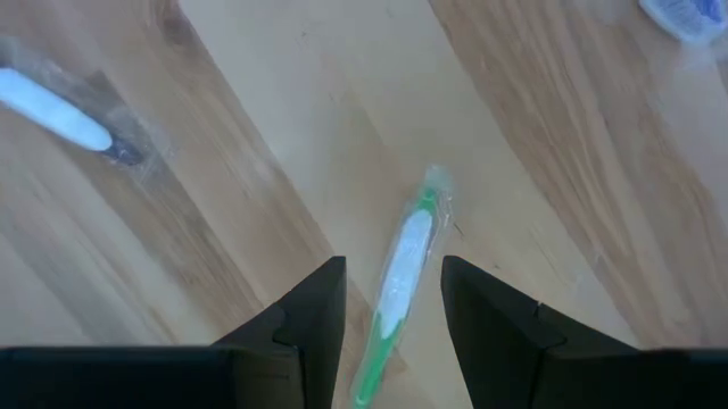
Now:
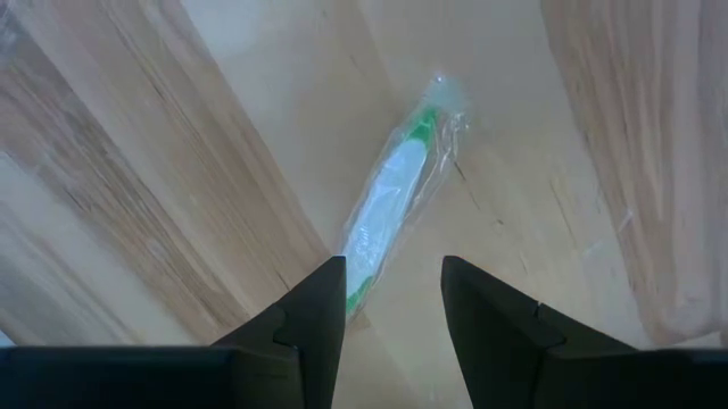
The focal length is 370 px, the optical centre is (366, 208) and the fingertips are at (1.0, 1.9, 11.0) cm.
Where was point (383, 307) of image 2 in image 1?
[417, 352]
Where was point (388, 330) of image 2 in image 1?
[422, 372]
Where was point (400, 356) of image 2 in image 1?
[436, 396]
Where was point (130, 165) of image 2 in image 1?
[223, 247]
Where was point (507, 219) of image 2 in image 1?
[502, 264]
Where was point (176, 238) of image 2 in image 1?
[251, 299]
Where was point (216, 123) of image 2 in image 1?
[281, 210]
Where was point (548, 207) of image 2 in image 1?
[533, 252]
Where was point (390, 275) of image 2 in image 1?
[418, 318]
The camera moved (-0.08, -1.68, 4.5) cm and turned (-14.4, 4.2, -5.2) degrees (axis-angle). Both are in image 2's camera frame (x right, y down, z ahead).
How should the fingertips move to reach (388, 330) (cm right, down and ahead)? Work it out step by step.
Match in image 1: (422, 372)
Lens distortion: small
Without the rotation = (422, 372) rotated by (14.4, -4.2, 5.2) degrees = (381, 272)
Parallax in y = 272 - 330 = -58 px
Pixels from centre = 272 - 208 = 64 px
Depth = (focal length * move down - pixels from centre * move ahead) / parallax = (370 * (-1.68) - 64 * 4.5) / (-58) = (-621.6 - 288) / (-58) = -909.6 / (-58) = 15.7 cm
Right of the camera = (x - centre x) * depth / focal length = (388 - 366) * 15.7 / 370 = 0.9 cm
Down from the camera = (y - centre y) * depth / focal length = (330 - 208) * 15.7 / 370 = 5.2 cm
From the fingertips = (right, down, depth) - fingertips = (0.9, 5.2, 15.7) - (1.0, 1.9, 11.0) = (-0.1, 3.3, 4.7) cm
If I closed now, would that point be between the fingertips? no
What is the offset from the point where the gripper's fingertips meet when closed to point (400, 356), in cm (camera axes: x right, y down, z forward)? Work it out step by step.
Match in image 1: (436, 396)
Lens distortion: small
Without the rotation = (436, 396) rotated by (14.4, -4.2, 5.2) degrees = (392, 293)
Parallax in y = 293 - 356 = -63 px
Pixels from centre = 293 - 208 = 85 px
Depth = (focal length * move down - pixels from centre * move ahead) / parallax = (370 * (-1.68) - 85 * 4.5) / (-63) = (-621.6 - 382.5) / (-63) = -1004.1 / (-63) = 15.9 cm
Right of the camera = (x - centre x) * depth / focal length = (400 - 366) * 15.9 / 370 = 1.5 cm
Down from the camera = (y - centre y) * depth / focal length = (356 - 208) * 15.9 / 370 = 6.4 cm
From the fingertips = (right, down, depth) - fingertips = (1.5, 6.4, 15.9) - (1.0, 1.9, 11.0) = (0.5, 4.5, 4.9) cm
If I closed now, would that point be between the fingertips? no
